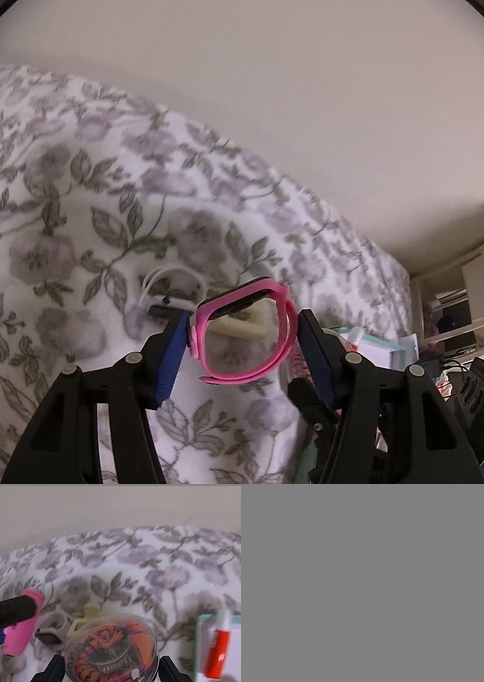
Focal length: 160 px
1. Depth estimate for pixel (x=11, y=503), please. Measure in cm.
35.4 centimetres
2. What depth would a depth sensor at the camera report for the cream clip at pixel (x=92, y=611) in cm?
20.1 centimetres
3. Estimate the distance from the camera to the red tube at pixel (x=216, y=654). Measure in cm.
12.9 centimetres
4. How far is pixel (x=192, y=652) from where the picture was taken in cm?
16.4 centimetres
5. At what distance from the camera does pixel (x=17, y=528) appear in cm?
41.9 centimetres
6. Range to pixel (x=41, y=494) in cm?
33.4 centimetres
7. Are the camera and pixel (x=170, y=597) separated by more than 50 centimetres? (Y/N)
N
